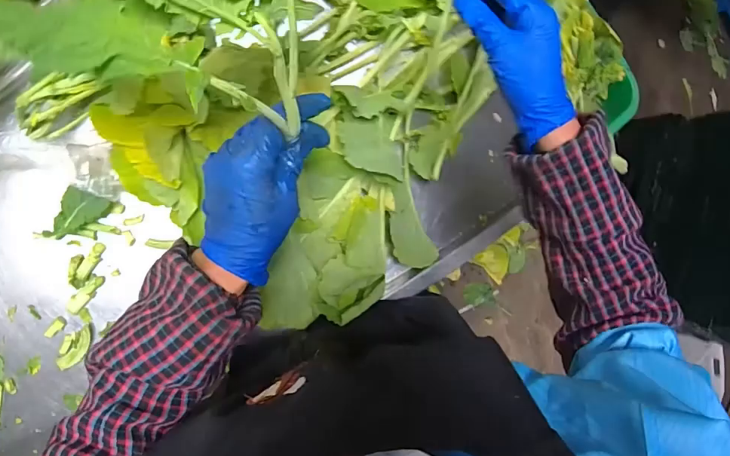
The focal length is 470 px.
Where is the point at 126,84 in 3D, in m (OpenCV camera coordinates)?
(-0.214, -0.132, 0.369)

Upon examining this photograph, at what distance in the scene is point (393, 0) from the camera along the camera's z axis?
518 millimetres

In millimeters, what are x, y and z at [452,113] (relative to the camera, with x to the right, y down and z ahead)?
(110, -137, 549)

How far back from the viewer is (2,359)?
1.480 ft

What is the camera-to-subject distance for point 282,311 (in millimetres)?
484

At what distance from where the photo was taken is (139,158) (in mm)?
414

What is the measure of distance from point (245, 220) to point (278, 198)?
0.028 meters

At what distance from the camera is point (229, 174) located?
11.83 inches

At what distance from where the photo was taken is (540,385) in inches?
11.32

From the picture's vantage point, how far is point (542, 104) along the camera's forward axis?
309 millimetres

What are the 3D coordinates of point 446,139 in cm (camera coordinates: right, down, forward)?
(9.9, -10.3, 54.5)

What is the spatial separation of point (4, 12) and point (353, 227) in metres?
0.395

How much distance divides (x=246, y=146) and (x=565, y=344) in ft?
1.047

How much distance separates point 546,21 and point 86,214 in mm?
491

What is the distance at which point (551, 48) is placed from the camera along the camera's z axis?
293 millimetres

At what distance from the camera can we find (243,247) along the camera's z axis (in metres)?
0.307
